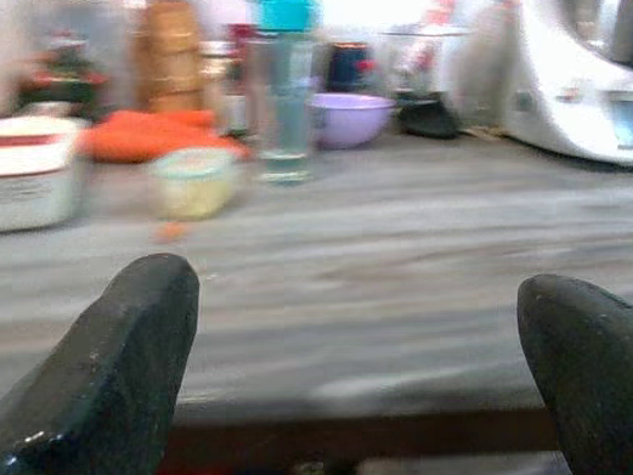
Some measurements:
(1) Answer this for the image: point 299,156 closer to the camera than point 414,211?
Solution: No
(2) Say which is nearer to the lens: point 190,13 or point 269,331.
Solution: point 269,331
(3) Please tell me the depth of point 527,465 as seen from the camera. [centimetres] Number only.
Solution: 70.0
